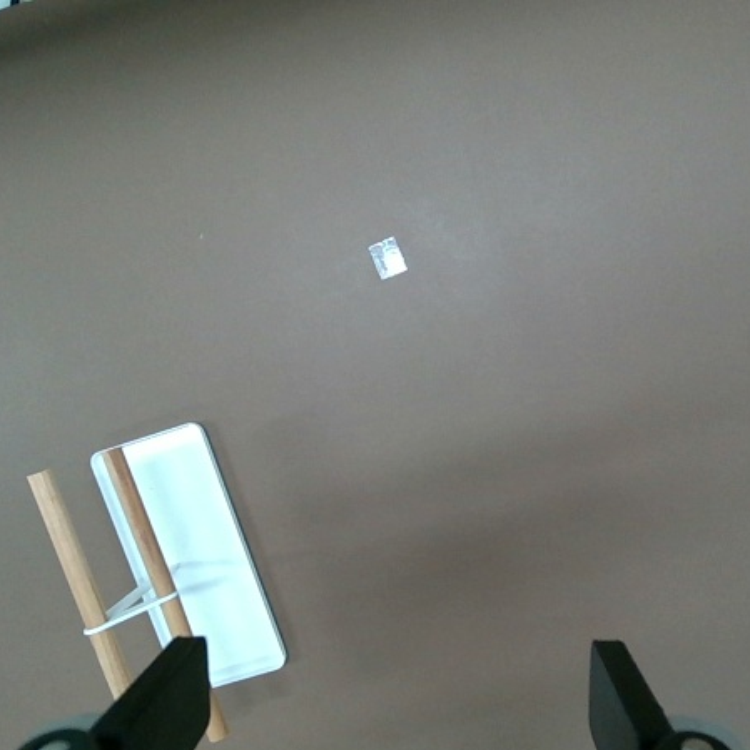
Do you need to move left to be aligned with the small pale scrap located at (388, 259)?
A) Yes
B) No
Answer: A
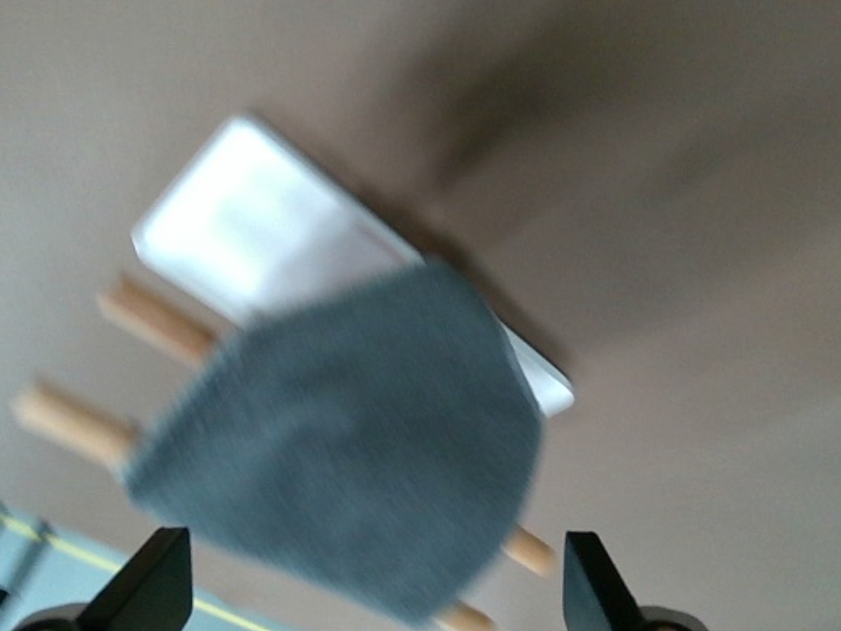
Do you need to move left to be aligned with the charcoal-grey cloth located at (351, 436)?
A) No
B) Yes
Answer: B
